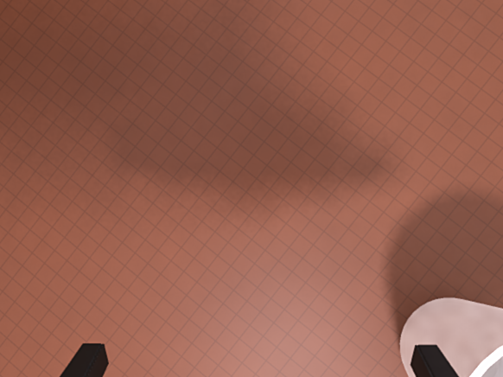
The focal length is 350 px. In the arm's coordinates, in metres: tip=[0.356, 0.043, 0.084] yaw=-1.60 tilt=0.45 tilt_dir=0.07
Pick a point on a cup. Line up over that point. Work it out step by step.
Cup: pixel (474, 347)
Where the gripper would land: (266, 279)
Error right in the image ~ 0.087 m
Error up in the image ~ -0.009 m
Image right, in the arm's axes = (cos(yaw), sin(yaw)) = (cos(-1.60), sin(-1.60)) = (-0.029, -1.000)
Image up, in the arm's axes = (-sin(yaw), cos(yaw)) = (1.000, -0.029)
Move = error right * image right + error up * image up = 0.087 * (-0.029, -1.000) + (-0.009) * (1.000, -0.029) = (-0.012, -0.087) m
Target = tip + move = (0.356, 0.043) + (-0.012, -0.087) = (0.344, -0.044) m
Distance to move = sqrt((-0.012)**2 + (-0.087)**2) = 0.088 m
Already lined up (within 0.02 m)? 0.088 >= 0.02, so no
